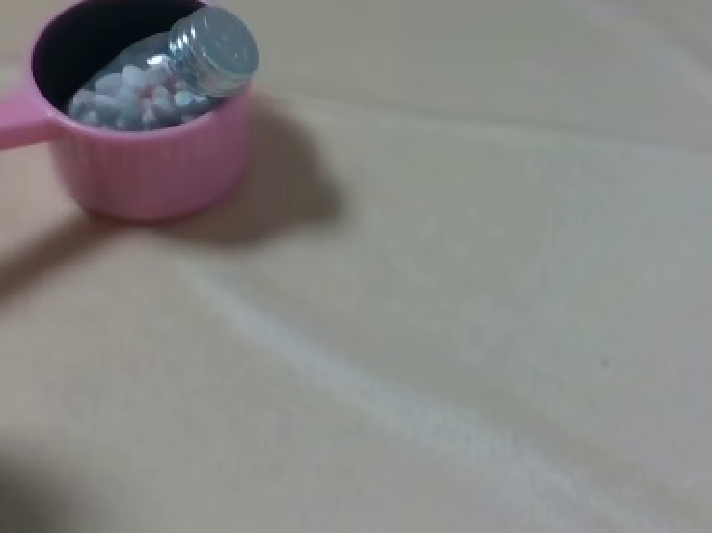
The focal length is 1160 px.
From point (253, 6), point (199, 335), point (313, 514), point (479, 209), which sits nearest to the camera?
point (313, 514)

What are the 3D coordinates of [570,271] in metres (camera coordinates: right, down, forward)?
(0.087, 0.002, 0.471)

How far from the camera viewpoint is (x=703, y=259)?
0.48 m

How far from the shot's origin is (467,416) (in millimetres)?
426

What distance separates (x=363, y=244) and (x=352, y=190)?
3.0cm

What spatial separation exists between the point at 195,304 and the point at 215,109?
2.96 inches

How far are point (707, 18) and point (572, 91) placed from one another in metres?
0.10

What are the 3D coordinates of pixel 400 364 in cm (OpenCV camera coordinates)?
(1.7, 3.7, 43.8)

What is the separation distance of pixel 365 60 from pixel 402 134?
0.164ft

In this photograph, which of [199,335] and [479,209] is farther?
[479,209]

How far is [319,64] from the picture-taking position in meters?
0.54

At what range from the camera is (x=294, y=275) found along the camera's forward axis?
0.46 m

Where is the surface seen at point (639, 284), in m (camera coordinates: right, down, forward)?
(0.115, 0.007, 0.469)

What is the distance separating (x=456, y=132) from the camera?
0.52m

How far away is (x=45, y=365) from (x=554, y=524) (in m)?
0.19

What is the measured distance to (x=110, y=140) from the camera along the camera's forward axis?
42.5 cm

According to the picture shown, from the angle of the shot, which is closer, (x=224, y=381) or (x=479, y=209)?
(x=224, y=381)

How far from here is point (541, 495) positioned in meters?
0.41

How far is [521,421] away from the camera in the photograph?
0.42 meters

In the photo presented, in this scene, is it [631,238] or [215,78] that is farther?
[631,238]

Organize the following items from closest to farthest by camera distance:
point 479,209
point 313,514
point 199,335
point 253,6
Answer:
point 313,514 → point 199,335 → point 479,209 → point 253,6

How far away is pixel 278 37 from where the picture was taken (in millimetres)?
550

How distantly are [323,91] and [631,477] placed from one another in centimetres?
22.3
